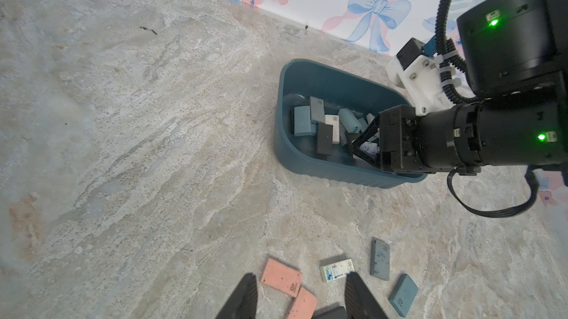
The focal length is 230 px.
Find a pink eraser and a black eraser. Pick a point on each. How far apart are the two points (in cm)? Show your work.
Pink eraser: pixel (281, 277), depth ≈ 25.4 cm
Black eraser: pixel (323, 131), depth ≈ 34.8 cm
Gap in the image plane ≈ 17.0 cm
Depth gap = 34.8 - 25.4 = 9.4 cm
Distance = √(gap in the image plane² + depth gap²) = √(17.0² + 9.4²) = 19.4 cm
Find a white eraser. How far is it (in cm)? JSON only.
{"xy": [333, 271], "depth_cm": 27.7}
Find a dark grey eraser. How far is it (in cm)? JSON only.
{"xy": [380, 257], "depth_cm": 31.0}
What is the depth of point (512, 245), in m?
0.440
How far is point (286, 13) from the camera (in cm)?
49.5
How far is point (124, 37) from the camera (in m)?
0.315
